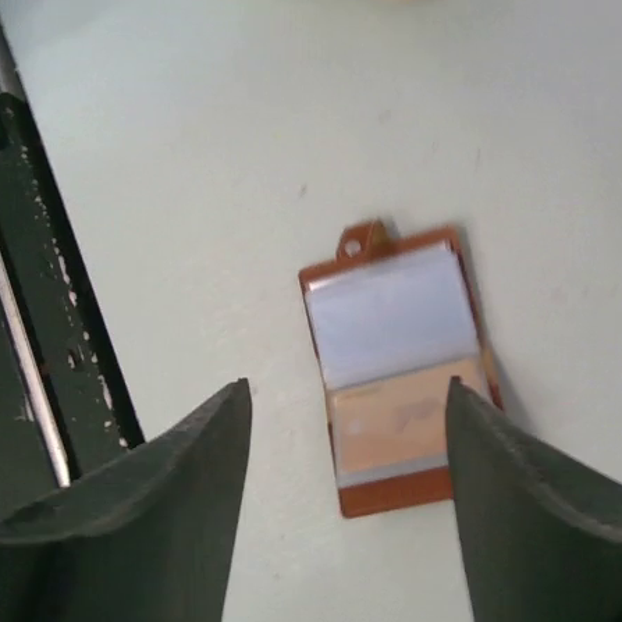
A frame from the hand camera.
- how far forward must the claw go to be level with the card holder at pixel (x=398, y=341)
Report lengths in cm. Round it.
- 14 cm.
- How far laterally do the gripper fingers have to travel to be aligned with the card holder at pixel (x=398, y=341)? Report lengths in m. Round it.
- Right: 0.03 m.
